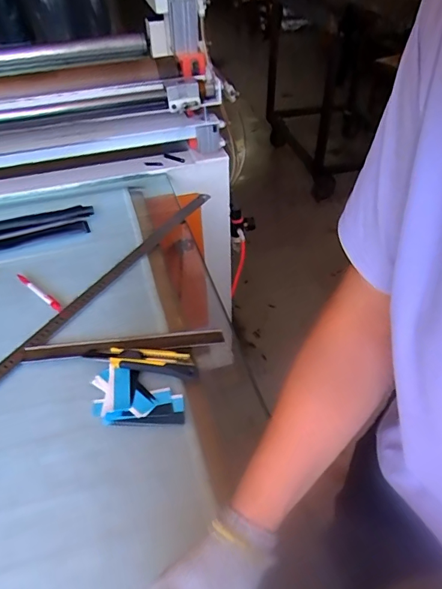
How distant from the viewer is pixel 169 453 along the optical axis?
1.757ft

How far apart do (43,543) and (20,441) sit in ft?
0.450

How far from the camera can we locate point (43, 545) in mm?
470

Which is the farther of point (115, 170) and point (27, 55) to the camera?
point (27, 55)

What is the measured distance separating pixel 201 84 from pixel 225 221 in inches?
15.47

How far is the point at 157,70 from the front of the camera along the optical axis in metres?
1.106

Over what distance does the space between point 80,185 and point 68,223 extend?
0.555 ft

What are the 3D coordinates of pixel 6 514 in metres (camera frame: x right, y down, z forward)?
(-0.237, 0.244, 0.494)

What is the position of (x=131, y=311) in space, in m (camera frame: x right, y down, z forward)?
(-0.149, 0.029, 0.746)

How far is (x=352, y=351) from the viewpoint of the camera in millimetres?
399

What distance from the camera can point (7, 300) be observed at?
2.487ft

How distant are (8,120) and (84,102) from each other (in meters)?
0.164

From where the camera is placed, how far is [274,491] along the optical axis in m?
0.372

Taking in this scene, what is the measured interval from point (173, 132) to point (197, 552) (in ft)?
3.084

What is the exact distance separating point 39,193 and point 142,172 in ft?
0.800

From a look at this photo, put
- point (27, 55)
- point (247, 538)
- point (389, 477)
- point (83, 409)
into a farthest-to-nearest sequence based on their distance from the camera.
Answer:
point (27, 55)
point (83, 409)
point (389, 477)
point (247, 538)

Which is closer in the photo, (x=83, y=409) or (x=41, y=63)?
(x=83, y=409)

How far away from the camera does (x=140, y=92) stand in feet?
3.299

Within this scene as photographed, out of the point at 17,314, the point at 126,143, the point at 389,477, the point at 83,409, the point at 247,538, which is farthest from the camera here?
the point at 126,143

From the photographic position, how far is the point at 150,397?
1.932 ft

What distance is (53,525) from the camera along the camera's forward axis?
484 mm

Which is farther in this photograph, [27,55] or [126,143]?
[27,55]

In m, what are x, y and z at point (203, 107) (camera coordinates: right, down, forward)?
(-0.040, -0.437, 1.045)
